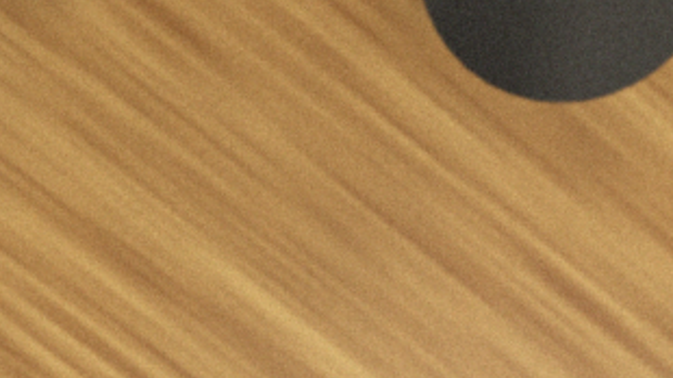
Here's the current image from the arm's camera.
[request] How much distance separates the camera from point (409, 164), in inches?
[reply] 6.8
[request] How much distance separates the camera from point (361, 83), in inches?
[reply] 6.6
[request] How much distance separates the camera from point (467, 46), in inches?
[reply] 5.6
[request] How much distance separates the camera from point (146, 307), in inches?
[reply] 7.2
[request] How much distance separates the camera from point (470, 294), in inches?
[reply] 7.1
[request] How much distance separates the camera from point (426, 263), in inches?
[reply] 7.0
